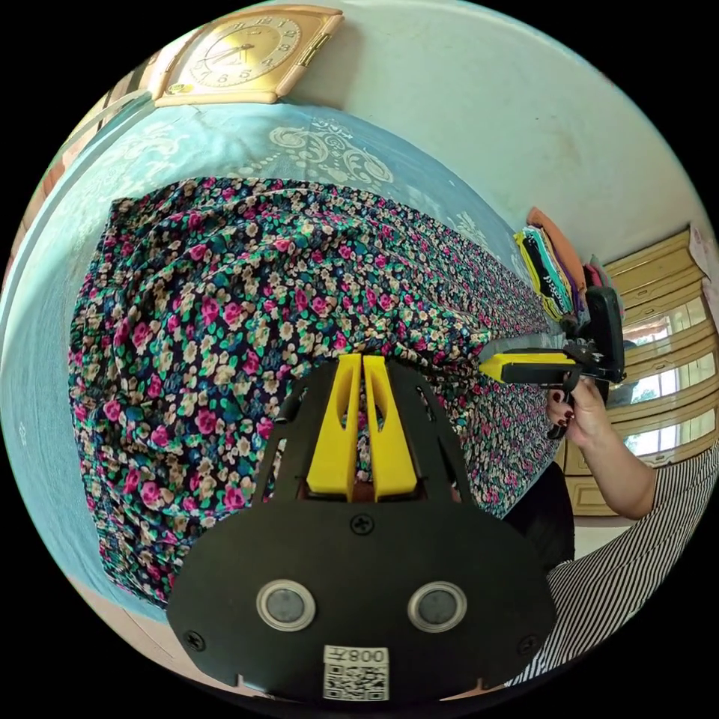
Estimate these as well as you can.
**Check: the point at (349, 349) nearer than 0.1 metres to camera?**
no

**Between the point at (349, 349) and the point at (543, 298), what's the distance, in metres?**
Roughly 0.930 metres.

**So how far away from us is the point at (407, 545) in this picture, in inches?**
Estimated at 1.6 inches.

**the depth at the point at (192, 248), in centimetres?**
Roughly 12.0 centimetres.

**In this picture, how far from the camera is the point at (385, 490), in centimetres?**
It's about 6.1 centimetres away.

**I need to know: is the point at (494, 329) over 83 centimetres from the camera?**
no

